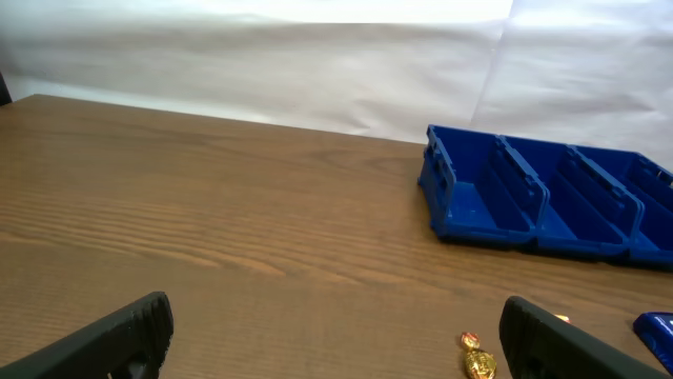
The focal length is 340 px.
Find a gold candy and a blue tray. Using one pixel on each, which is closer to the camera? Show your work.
Gold candy: pixel (480, 361), depth ~ 26.1 cm
Blue tray: pixel (575, 200), depth ~ 43.1 cm
Depths: 26.1 < 43.1
Closer: gold candy
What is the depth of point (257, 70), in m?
0.571
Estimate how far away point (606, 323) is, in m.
0.314
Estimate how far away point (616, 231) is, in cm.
36.5
